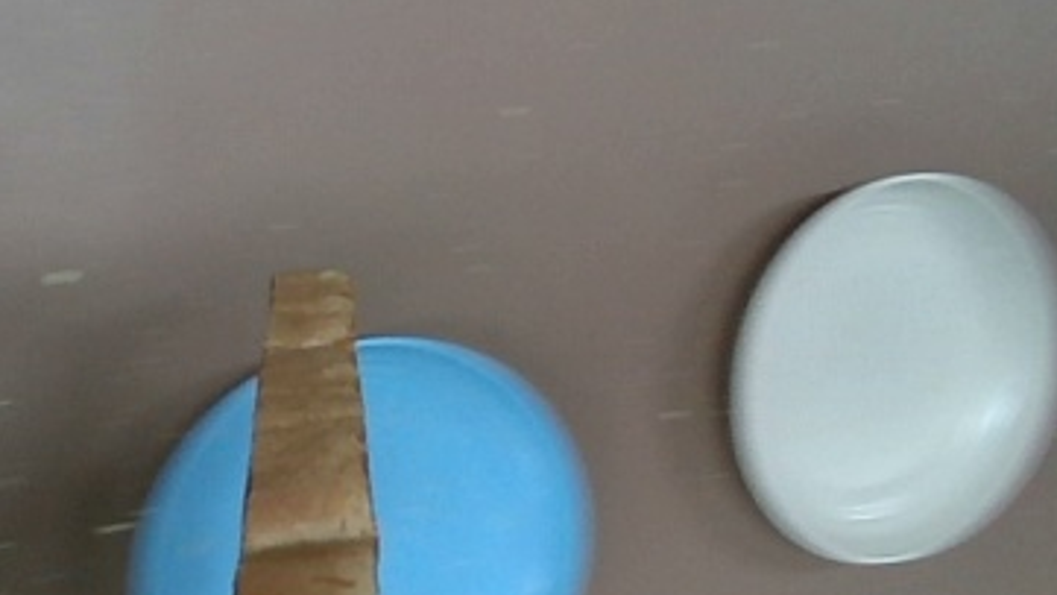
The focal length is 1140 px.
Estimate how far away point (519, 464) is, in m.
0.517
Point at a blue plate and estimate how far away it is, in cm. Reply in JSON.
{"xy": [487, 543], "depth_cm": 52.2}
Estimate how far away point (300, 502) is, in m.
0.157
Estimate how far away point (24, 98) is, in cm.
43.9
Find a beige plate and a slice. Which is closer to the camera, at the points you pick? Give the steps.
Beige plate: at (894, 367), depth ≈ 58.0 cm
Slice: at (308, 529), depth ≈ 15.2 cm
Compare the depths: 15.2 < 58.0
Answer: slice
